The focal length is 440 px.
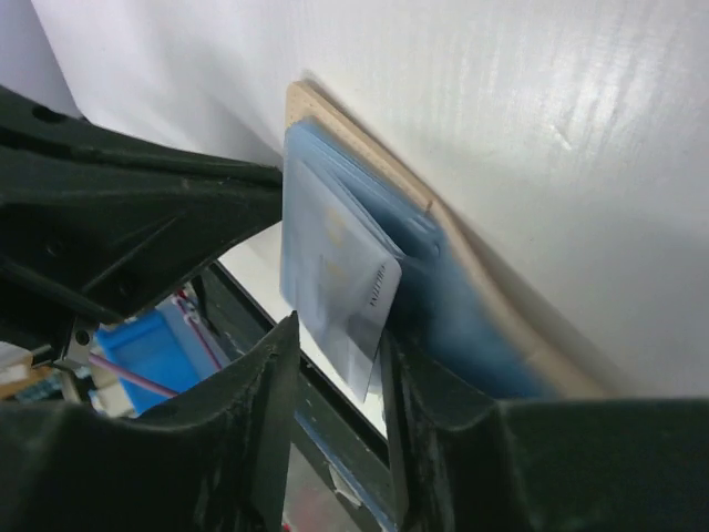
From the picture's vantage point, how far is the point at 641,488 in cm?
3.0

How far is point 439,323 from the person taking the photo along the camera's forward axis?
0.116 m

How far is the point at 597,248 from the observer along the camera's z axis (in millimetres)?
80

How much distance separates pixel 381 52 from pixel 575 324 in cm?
7.5

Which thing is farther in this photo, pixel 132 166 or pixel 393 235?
pixel 132 166

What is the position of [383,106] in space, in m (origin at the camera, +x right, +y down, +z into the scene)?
(0.007, -0.041, 0.109)

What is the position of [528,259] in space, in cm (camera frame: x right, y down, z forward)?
(3.7, -0.2, 9.3)

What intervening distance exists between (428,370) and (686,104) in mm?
65

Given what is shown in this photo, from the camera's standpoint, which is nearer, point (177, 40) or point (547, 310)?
point (547, 310)

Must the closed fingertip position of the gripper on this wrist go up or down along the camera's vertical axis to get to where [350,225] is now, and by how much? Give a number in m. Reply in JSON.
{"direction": "up", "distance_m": 0.032}

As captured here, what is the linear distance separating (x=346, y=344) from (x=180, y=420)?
8.5 centimetres

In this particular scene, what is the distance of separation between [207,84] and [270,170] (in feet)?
0.202

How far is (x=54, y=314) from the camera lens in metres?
0.164

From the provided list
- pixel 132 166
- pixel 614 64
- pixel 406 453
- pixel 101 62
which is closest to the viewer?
pixel 614 64

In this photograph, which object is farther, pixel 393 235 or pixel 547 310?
pixel 393 235

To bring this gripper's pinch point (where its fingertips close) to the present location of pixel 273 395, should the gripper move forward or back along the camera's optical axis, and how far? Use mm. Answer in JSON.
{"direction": "back", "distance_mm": 43}

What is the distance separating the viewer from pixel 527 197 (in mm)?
87

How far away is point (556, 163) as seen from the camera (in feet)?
0.262

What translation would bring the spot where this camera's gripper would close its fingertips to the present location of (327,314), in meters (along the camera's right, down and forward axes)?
(-0.005, -0.004, 0.005)

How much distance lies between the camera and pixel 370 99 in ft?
0.367

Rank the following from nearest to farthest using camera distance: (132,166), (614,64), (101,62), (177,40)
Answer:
(614,64)
(132,166)
(177,40)
(101,62)

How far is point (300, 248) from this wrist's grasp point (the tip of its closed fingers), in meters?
0.030

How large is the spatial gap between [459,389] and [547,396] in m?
0.028

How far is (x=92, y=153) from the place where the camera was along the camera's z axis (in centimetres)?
14.0

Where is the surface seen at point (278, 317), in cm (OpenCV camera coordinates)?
(-4.6, 2.9, 25.6)

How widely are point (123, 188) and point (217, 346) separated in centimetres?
35.3

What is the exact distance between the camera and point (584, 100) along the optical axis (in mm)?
71
